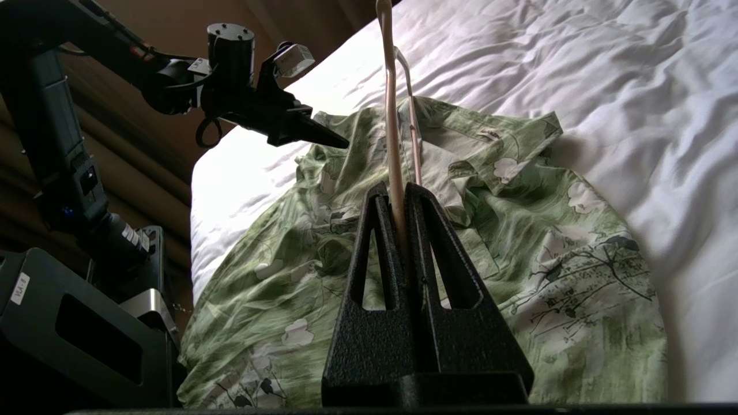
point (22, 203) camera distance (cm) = 136.6
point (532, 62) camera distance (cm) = 56.3
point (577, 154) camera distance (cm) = 41.8
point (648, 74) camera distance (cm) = 44.0
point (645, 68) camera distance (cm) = 44.6
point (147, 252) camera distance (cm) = 74.9
